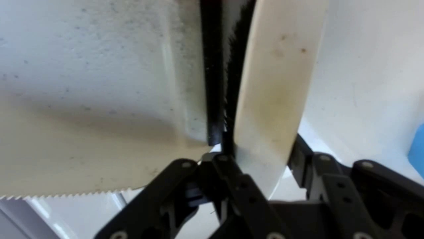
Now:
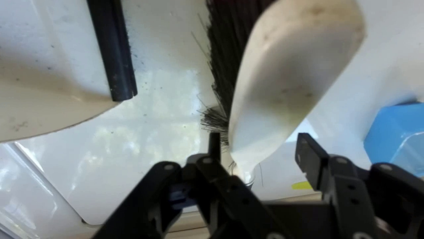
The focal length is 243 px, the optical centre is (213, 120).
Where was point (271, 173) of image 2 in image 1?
hidden
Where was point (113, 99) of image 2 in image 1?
[209, 144]
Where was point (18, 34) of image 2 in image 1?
[151, 104]
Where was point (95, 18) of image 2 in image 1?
[208, 87]
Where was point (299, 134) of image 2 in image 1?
moved
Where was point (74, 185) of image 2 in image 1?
hidden
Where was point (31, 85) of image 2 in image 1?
[151, 140]
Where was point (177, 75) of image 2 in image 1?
hidden
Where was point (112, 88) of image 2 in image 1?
[209, 136]
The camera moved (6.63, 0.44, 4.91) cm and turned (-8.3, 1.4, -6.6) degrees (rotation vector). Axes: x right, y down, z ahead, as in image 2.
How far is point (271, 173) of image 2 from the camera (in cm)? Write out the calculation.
Same point in image 1: hidden, so can't triangulate
Estimated depth: about 29.9 cm
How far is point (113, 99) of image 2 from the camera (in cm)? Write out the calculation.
Same point in image 1: (209, 144)
Lens distortion: small
With the camera's turn undone = (209, 144) rotated by (8.3, -1.4, 6.6) degrees = (202, 108)
Parallax in x = 202 - 113 = 89 px
Pixels from centre = 202 - 213 = -11 px
Depth = (focal length * move right - pixels from centre * move ahead) / parallax = (243 * 6.63 - (-11) * 4.91) / 89 = (1611.09 - (-54.01)) / 89 = 1665.1 / 89 = 18.7 cm
